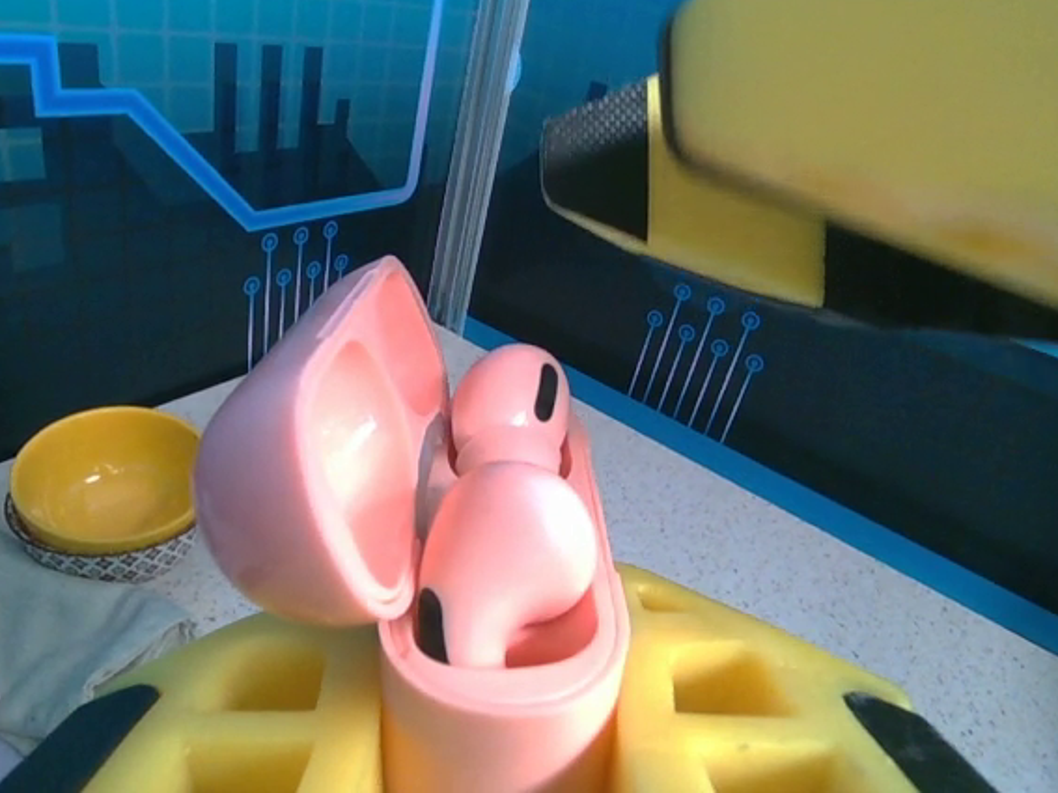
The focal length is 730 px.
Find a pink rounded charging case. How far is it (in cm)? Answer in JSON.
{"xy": [310, 471], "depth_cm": 4.8}
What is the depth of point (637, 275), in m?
0.76
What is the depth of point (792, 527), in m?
0.64
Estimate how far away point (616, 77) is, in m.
0.72
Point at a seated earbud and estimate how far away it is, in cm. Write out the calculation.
Position in the image: (510, 555)
Opposite edges: (474, 666), (539, 470)
Size in pixels = √((539 − 474)² + (666 − 470)²) = 206 px
Physical size ≈ 1.6 cm
Depth = focal length × physical size / size in pixels = 730 × 1.6 / 206 = 5.7 cm
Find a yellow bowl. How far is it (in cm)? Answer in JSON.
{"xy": [103, 476], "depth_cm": 46.8}
